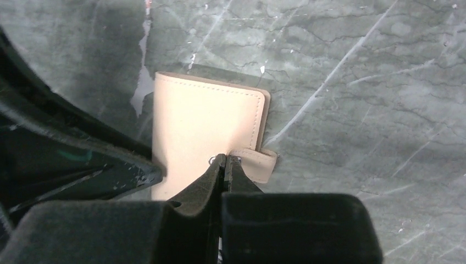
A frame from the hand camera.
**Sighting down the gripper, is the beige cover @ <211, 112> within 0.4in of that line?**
no

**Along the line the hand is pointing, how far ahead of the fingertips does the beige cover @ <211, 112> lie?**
2cm from the fingertips.

